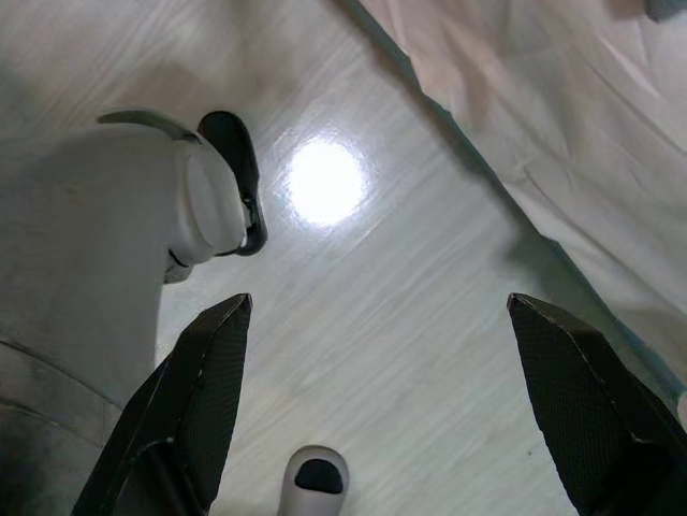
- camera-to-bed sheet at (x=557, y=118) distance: 279 millimeters
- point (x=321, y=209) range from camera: 614 millimeters
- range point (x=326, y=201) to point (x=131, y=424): 551 millimeters
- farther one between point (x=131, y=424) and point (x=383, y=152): point (x=383, y=152)
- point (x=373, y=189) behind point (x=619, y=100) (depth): 380 millimeters
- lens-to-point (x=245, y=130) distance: 569 millimeters
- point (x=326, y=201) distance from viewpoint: 611 millimeters
